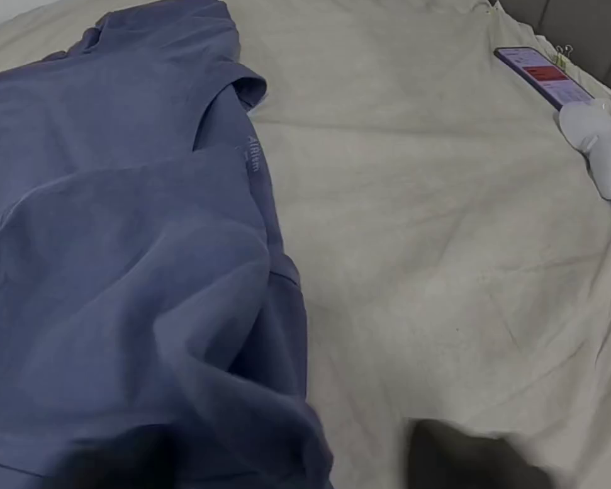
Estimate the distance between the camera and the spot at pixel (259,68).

around 313 mm

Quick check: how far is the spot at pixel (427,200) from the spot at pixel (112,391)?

around 214 mm

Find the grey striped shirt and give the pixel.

grey striped shirt not found

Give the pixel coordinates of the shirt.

(17,240)

